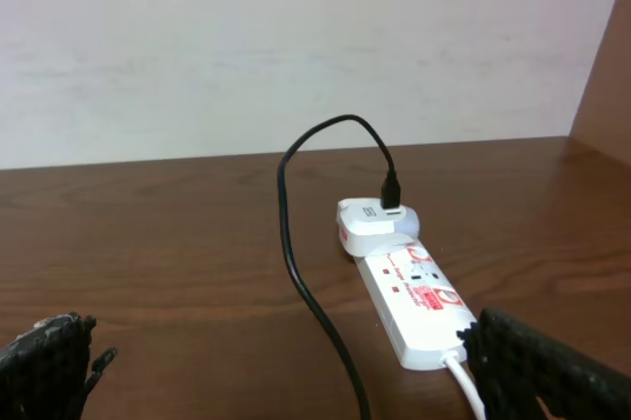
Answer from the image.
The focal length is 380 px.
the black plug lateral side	right
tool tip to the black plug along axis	25.4 cm
